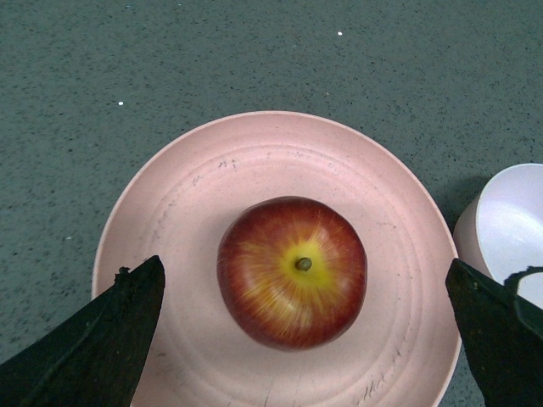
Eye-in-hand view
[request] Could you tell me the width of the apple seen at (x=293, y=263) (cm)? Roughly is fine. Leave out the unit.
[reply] 7
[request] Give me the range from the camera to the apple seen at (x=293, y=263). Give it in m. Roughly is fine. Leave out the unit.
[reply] 0.15
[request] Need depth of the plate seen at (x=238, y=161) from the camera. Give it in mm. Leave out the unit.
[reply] 244
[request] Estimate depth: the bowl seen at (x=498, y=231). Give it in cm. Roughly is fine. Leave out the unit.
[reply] 26
